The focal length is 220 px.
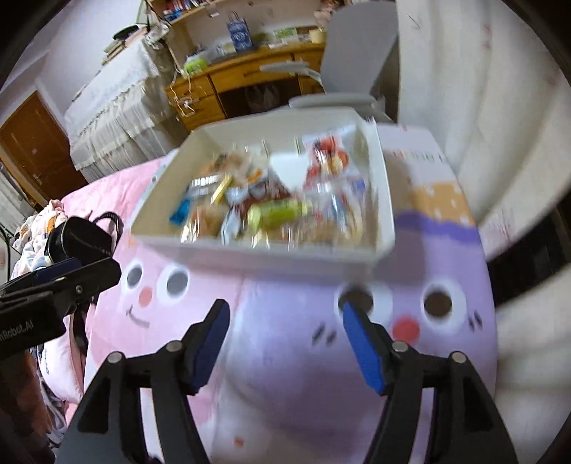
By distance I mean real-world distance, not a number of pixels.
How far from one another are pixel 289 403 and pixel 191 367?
0.575 ft

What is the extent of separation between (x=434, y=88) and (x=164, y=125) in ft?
4.981

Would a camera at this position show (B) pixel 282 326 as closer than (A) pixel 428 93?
Yes

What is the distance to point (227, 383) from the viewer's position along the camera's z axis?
206 millimetres

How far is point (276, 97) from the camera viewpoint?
1.318 m

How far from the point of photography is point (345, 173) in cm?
26.2

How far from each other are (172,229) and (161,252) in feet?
0.205

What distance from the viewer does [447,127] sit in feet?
0.968

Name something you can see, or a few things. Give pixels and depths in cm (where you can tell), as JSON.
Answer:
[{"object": "white bin", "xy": [271, 255], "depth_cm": 19.3}, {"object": "black handbag", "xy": [77, 237]}]

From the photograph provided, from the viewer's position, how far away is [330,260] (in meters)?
0.178

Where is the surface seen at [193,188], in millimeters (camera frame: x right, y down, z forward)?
(-147, -91, 316)

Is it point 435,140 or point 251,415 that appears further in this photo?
point 435,140

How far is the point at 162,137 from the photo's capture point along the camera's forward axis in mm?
1198

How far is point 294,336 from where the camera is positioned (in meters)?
0.220

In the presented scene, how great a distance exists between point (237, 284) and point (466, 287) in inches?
11.42

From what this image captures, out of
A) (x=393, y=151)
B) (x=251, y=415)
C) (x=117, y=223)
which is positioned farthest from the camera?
(x=117, y=223)

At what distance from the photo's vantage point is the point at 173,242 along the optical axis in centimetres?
21.1

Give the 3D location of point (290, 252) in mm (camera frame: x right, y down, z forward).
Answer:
(3, 6, 179)
